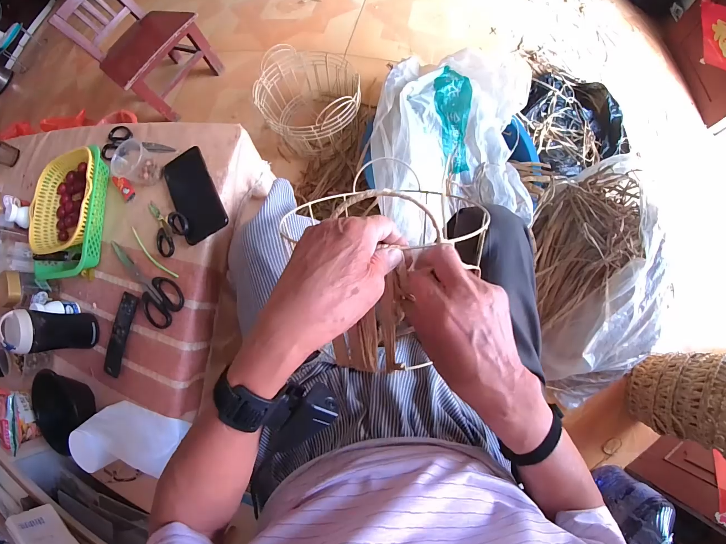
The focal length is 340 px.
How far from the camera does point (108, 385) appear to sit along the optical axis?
0.448m

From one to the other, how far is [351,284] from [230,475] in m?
0.189

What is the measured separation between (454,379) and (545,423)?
0.110 metres

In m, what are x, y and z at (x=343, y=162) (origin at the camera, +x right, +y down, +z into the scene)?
(-0.050, -0.313, 0.929)

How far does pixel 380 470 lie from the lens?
0.917 ft

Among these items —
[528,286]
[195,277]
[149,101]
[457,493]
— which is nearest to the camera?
[457,493]

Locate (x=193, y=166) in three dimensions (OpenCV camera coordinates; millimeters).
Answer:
(-273, -178, 487)

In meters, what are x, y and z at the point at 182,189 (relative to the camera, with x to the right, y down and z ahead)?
(-0.288, -0.138, 0.483)

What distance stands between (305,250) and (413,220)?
44.4 cm

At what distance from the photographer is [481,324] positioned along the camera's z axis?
26.0cm

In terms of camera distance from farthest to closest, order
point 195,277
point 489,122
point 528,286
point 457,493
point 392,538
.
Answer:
point 489,122 → point 195,277 → point 528,286 → point 457,493 → point 392,538

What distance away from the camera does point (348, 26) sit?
996 mm

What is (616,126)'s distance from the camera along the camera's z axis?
85.8cm

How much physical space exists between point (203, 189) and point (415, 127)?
1.505 feet

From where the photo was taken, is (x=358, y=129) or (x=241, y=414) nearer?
(x=241, y=414)

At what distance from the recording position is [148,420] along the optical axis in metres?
0.428

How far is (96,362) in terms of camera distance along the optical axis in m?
0.463

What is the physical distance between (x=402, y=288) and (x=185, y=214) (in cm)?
36.4

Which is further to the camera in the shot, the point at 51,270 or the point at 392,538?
the point at 51,270

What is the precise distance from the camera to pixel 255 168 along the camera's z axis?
0.569 meters

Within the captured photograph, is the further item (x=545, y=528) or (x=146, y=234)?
(x=146, y=234)

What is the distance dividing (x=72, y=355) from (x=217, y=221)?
421 millimetres

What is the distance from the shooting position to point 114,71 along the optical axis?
2.349ft
